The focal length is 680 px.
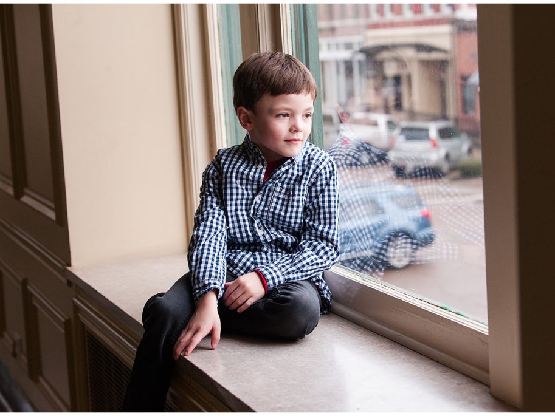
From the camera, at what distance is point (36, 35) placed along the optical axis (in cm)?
211

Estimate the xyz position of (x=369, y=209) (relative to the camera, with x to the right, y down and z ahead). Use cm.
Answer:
(19, 0, 144)

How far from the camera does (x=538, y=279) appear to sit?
897 millimetres

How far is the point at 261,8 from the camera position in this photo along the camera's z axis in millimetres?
1632

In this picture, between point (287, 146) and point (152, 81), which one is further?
point (152, 81)

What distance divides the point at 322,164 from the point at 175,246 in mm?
911

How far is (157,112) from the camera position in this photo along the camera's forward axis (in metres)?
2.07

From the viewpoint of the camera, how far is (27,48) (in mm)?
2261

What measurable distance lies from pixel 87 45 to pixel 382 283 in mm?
1135

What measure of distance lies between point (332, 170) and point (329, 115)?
0.18 meters

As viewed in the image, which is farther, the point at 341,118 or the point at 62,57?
the point at 62,57

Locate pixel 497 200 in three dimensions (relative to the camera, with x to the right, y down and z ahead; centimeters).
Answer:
(30, -1, 94)

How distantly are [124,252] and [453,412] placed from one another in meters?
1.31

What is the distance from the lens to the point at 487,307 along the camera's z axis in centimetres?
100

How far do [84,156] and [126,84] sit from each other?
9.8 inches

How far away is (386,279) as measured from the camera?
1.40 meters

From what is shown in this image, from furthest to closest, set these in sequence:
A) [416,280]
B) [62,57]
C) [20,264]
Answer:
[20,264] > [62,57] > [416,280]

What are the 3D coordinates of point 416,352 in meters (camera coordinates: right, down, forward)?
(0.26, 0.27, 1.27)

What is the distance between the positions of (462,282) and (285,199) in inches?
15.3

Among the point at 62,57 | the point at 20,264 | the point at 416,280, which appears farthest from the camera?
the point at 20,264

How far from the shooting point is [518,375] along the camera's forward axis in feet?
3.17

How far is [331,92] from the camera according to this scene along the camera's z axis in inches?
58.2

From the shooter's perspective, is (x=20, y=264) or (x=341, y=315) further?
(x=20, y=264)
